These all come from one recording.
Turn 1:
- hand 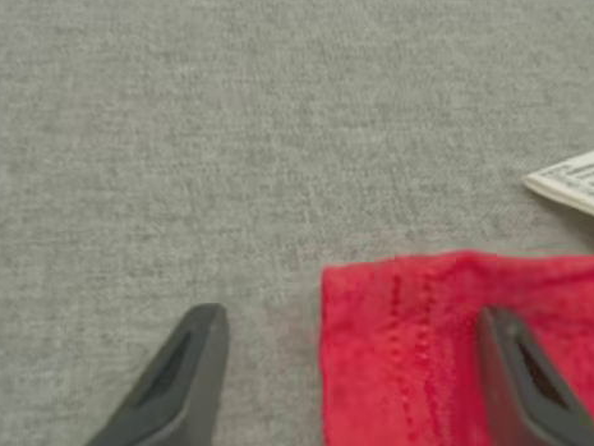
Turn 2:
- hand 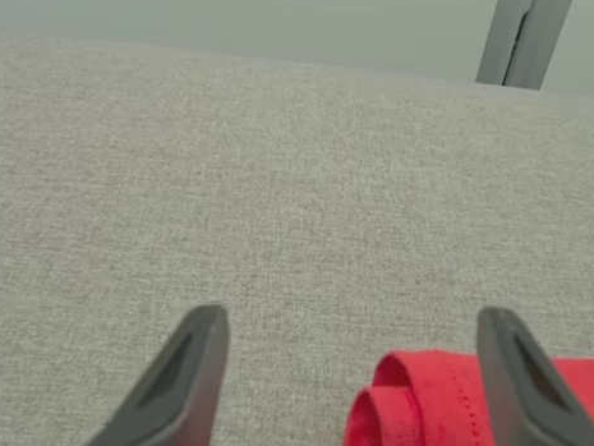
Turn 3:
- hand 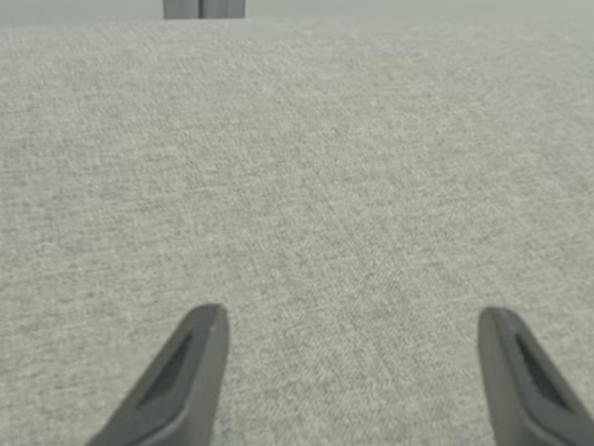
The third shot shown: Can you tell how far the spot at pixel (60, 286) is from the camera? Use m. Depth: 0.145 m.
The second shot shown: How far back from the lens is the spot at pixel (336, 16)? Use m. About 0.659 m from the camera.
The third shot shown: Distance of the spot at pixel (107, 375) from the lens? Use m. 0.127 m.
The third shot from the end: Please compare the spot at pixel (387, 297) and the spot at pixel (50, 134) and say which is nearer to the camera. The nearer one is the spot at pixel (387, 297).
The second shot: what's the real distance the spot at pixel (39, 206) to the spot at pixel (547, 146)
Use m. I get 0.239 m.
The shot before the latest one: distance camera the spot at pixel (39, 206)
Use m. The depth is 0.243 m.
